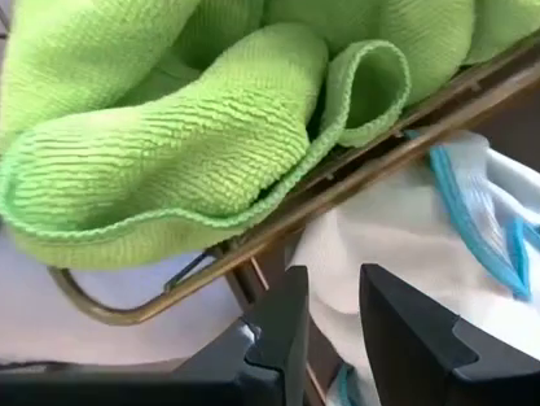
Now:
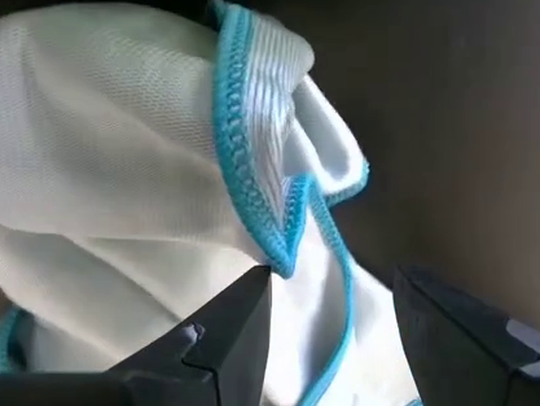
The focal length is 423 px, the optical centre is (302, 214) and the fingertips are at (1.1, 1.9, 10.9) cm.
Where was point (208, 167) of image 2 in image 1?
[449, 244]
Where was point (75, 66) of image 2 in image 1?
[364, 217]
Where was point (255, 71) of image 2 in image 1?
[464, 183]
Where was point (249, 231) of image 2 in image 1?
[492, 274]
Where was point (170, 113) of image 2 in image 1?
[421, 222]
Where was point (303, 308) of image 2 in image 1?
out of view
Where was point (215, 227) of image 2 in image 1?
[463, 279]
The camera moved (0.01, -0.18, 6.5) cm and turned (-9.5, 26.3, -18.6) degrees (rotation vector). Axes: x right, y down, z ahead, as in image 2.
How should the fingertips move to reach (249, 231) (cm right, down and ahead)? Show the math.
Same point in image 1: (492, 274)
Lens distortion: small, but the point shifts too little to triangulate reliably
Depth by eye ≈ 10.6 cm
Right of the camera = (x − centre x) × depth / focal length = (249 − 302) × 10.6 / 423 = -1.3 cm
Down from the camera = (y − centre y) × depth / focal length = (231 − 214) × 10.6 / 423 = 0.4 cm
From the fingertips = (right, down, depth) − fingertips = (-1.3, 0.4, 10.6) − (1.1, 1.9, 10.9) = (-2.4, -1.5, -0.3) cm
Is that point where the fingertips would close? maybe
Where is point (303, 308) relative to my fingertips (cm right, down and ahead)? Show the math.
Same point in image 1: out of view, so can't triangulate
Depth by eye ≈ 15.8 cm
Right of the camera = (x − centre x) × depth / focal length = (303 − 302) × 15.8 / 423 = 0.0 cm
Down from the camera = (y − centre y) × depth / focal length = (308 − 214) × 15.8 / 423 = 3.5 cm
From the fingertips = (right, down, depth) − fingertips = (0.0, 3.5, 15.8) − (1.1, 1.9, 10.9) = (-1.1, 1.6, 4.9) cm
Is that point where the fingertips would close? no
